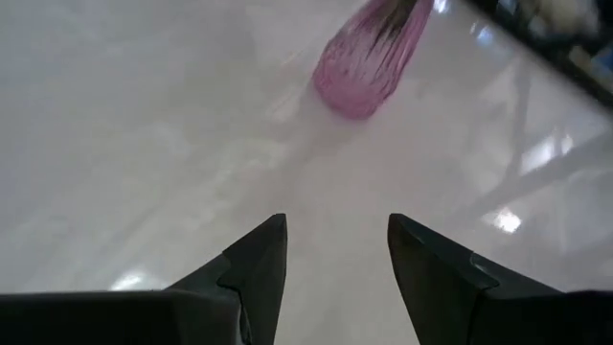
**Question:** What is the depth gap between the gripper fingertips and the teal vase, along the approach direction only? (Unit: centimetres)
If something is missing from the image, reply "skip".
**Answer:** skip

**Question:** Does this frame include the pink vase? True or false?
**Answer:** true

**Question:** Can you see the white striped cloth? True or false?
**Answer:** false

